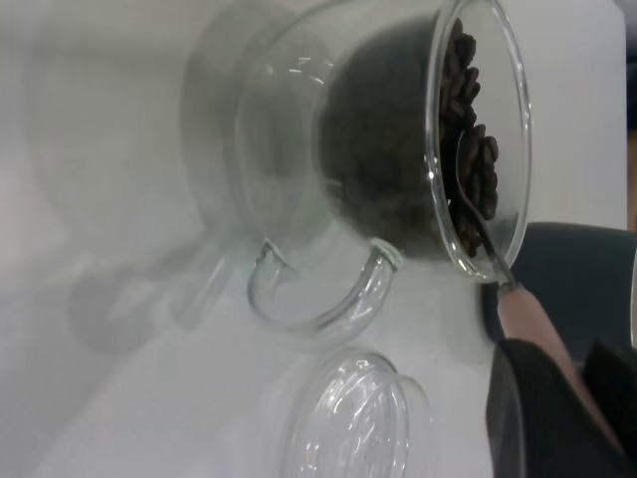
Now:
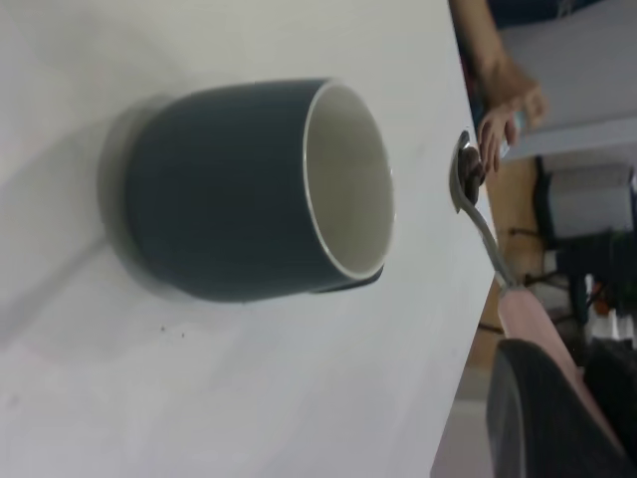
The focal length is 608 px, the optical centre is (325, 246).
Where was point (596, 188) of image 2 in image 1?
out of view
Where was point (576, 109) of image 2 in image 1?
out of view
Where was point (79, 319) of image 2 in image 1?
[457, 339]
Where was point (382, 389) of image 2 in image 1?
out of view
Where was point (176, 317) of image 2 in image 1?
[484, 365]
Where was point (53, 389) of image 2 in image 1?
[443, 374]
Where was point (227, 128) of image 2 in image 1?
[578, 253]
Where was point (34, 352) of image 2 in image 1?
[442, 347]
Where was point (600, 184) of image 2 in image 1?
out of view
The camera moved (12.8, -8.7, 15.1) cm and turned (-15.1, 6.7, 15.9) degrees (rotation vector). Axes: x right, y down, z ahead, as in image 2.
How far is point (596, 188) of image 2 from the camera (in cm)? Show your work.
Match in image 1: out of view, so can't triangulate
Depth by eye ~ 288.0 cm
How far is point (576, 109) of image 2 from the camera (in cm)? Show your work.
Match in image 1: out of view, so can't triangulate
Depth by eye ~ 139.0 cm
